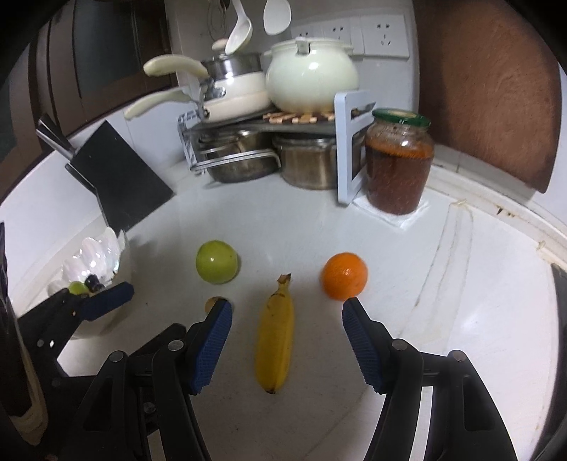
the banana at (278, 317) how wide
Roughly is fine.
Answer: 3 cm
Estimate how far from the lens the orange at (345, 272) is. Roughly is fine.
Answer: 19 cm
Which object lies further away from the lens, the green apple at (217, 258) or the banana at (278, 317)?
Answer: The green apple
